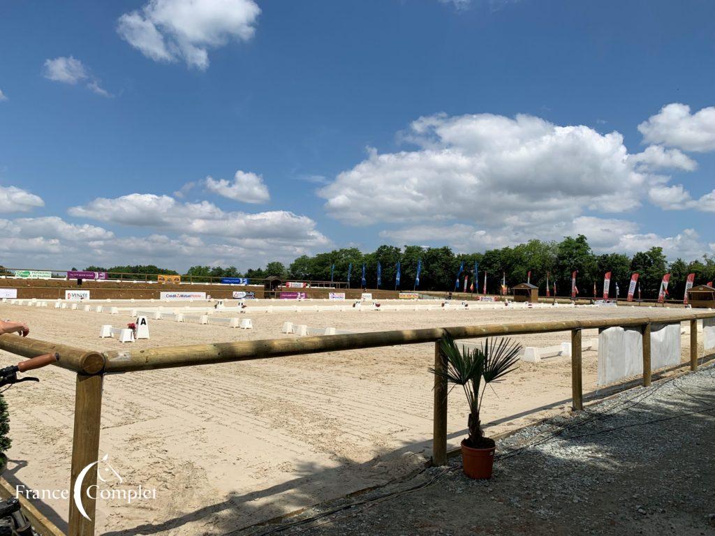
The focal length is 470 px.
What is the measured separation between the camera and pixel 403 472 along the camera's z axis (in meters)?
4.08

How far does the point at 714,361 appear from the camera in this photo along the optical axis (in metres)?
10.6

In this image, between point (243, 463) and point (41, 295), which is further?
point (41, 295)

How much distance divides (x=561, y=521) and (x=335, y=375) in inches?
261

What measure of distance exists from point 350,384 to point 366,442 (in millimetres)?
3562

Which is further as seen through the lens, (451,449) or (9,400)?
(9,400)

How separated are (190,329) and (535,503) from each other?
17.5 metres

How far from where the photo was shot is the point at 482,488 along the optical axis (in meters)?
3.63

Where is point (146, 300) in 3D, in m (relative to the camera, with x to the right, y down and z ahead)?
(-18.21, 2.81, 40.72)

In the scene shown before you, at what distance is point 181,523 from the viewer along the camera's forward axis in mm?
3271

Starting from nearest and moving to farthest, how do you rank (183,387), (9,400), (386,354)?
(9,400) < (183,387) < (386,354)

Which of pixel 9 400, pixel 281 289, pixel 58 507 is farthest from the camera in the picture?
pixel 281 289

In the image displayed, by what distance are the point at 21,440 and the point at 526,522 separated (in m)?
5.08

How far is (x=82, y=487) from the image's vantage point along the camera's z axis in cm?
231

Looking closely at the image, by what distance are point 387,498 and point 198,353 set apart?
1.78 m

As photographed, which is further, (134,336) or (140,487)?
(134,336)

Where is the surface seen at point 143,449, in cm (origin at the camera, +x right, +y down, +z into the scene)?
(-218, 185, 479)

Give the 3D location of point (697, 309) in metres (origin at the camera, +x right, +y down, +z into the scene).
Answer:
(35.40, 4.33, 49.06)

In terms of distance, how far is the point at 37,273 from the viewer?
4616 centimetres

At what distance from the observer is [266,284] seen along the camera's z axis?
199 ft

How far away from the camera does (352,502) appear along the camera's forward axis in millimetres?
3373

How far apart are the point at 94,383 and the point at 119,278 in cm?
6122

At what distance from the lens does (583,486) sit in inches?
144
